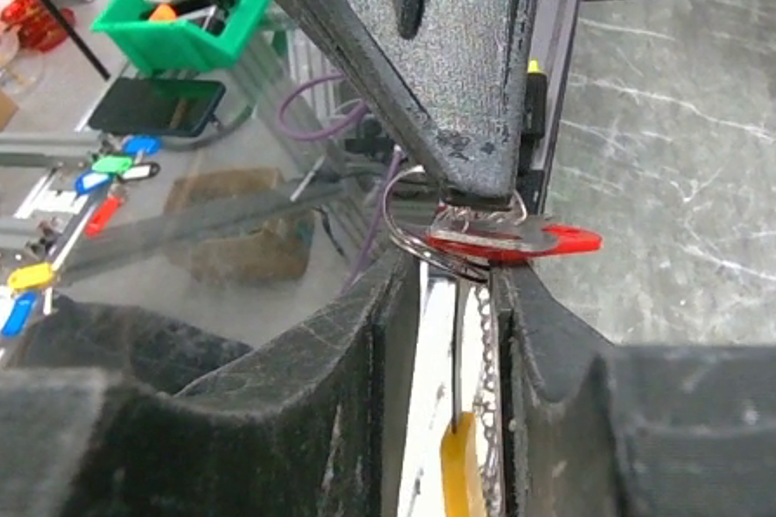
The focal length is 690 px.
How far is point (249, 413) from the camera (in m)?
0.05
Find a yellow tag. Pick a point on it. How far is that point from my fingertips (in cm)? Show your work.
Where the fingertips would meet: pixel (467, 249), depth ≈ 14.9 cm
Yellow tag: pixel (35, 276), depth ≈ 67.6 cm
Forward = object depth - fingertip depth = 67.6 - 14.9 = 52.7 cm
Right of the fingertips ≈ -44.3 cm
Down from the fingertips ≈ 8.8 cm
Distance = sqrt(forward^2 + right^2 + down^2) = sqrt(52.7^2 + (-44.3)^2 + 8.8^2) = 69.4 cm
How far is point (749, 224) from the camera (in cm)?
53.5
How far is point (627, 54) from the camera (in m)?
0.68
